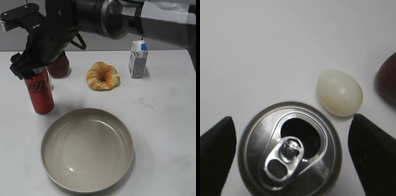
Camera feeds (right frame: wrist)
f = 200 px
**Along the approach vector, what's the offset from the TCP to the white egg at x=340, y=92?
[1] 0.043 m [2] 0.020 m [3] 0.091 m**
[3]

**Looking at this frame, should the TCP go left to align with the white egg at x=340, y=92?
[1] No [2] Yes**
[1]

